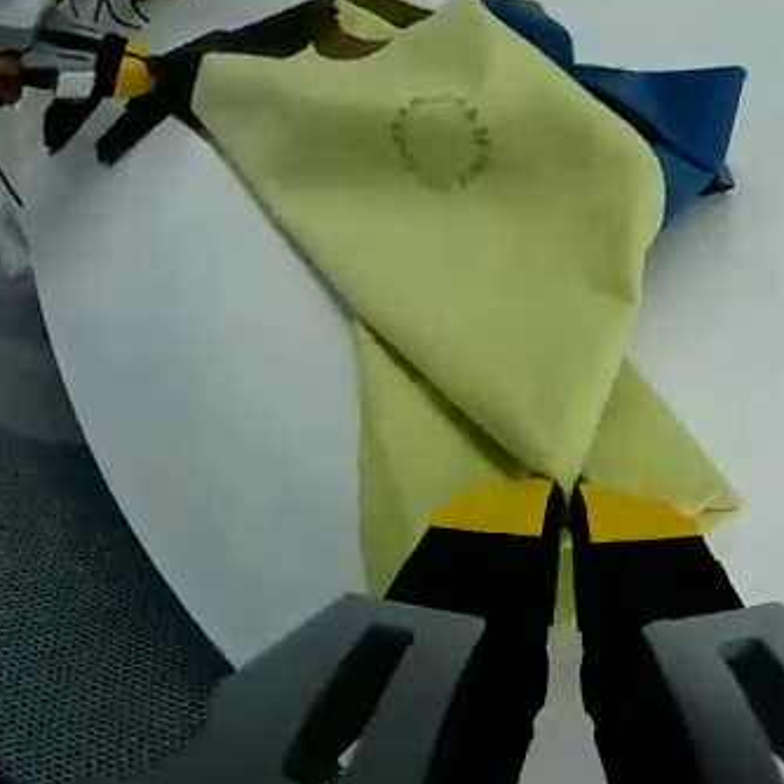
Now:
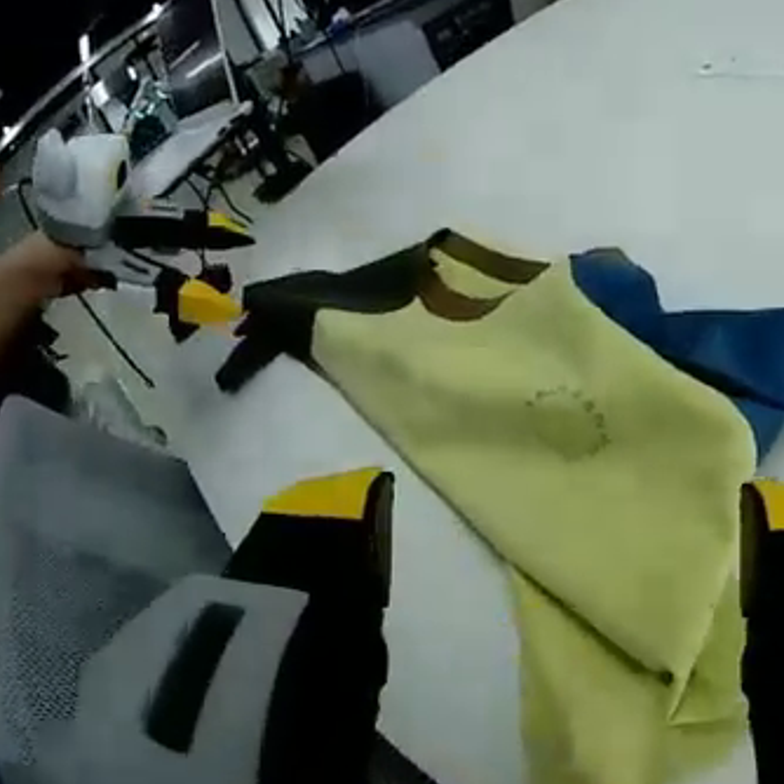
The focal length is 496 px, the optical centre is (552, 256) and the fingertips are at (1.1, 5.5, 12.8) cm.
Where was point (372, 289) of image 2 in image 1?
[265, 39]
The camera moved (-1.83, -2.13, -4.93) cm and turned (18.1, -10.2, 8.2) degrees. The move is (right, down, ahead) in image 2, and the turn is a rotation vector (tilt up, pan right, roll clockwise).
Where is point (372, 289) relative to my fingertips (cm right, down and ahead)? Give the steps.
Same point in image 1: (265, 39)
Lens distortion: too large to triangulate
Depth by eye ≈ 32.6 cm
Right of the camera ≈ -12.4 cm
Down from the camera ≈ 2.3 cm
Offset = (right, down, depth) - fingertips = (-12.4, 2.3, 32.6) - (1.1, 5.5, 12.8) = (-13.5, -3.2, 19.8) cm
Would the fingertips close on that exact spot? no
